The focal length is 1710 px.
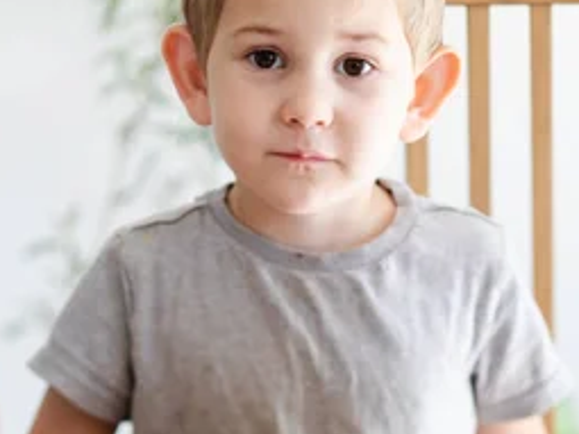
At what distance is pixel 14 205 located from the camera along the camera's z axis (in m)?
2.72

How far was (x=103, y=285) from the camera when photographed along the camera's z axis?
1.34m

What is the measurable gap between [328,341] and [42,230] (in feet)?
4.84

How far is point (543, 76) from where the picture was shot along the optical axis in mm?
1540

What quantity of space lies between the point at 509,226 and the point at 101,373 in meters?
1.42

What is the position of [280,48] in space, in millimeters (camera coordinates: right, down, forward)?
(-6, -119, 1207)

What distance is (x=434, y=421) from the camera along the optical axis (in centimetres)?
131

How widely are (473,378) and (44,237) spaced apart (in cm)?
148

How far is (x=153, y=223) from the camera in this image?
1.36 metres

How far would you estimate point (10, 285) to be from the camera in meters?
2.74

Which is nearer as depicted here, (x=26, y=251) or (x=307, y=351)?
(x=307, y=351)

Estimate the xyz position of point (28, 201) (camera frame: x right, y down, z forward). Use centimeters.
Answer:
(-42, -3, 271)

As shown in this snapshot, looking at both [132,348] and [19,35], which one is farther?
[19,35]

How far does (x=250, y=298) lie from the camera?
1.32 metres

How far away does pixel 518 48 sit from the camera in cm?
260

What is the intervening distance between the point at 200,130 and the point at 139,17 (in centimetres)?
20

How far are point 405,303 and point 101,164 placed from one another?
1433 mm

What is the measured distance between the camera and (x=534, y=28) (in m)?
1.54

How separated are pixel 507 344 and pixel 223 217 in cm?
24

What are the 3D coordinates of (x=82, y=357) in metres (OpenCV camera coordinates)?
(-0.16, 0.11, 1.32)

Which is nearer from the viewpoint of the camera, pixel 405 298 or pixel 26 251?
pixel 405 298
